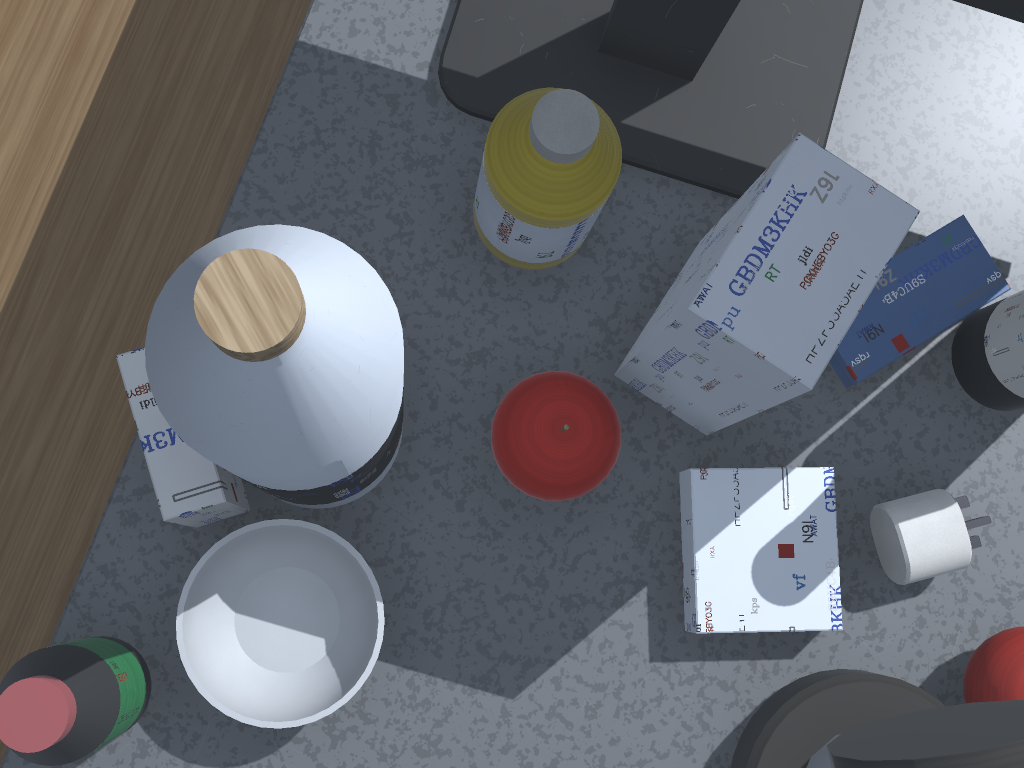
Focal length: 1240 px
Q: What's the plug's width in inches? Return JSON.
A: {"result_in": 1.7}
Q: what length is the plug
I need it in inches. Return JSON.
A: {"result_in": 2.4}
